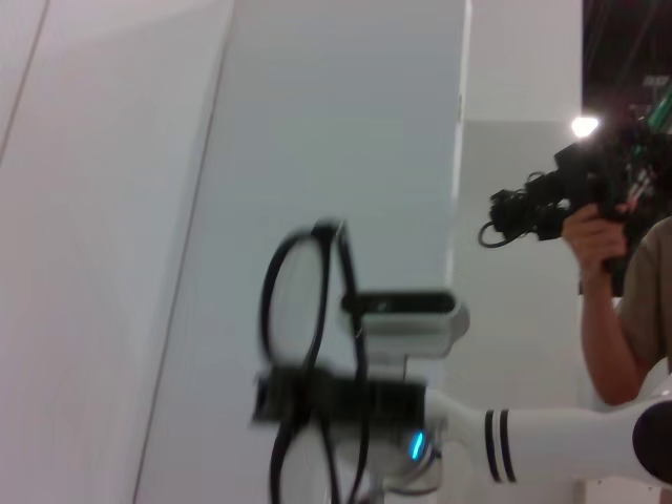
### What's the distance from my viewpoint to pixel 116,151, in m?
0.758 m

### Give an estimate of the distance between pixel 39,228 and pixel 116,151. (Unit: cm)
16.0 cm

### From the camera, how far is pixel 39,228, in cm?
63.4 cm

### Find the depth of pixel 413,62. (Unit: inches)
38.8 in

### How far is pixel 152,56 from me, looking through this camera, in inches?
32.8 in

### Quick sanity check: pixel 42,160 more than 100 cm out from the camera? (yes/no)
no

